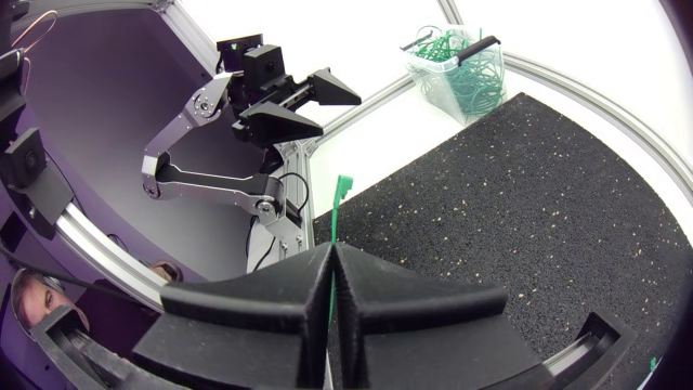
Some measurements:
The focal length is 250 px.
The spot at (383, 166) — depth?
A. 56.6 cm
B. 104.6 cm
A. 56.6 cm
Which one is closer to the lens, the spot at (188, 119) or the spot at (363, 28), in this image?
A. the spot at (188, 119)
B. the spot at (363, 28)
A. the spot at (188, 119)
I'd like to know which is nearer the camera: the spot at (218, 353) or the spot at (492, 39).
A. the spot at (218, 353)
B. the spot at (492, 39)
A. the spot at (218, 353)
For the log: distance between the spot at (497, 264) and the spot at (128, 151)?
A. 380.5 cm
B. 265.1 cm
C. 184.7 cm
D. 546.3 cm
C. 184.7 cm
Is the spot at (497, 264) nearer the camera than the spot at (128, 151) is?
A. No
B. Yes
B. Yes
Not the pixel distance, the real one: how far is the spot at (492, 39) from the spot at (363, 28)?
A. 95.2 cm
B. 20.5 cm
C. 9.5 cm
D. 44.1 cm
D. 44.1 cm
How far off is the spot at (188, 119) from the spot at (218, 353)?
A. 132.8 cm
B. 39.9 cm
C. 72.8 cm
B. 39.9 cm
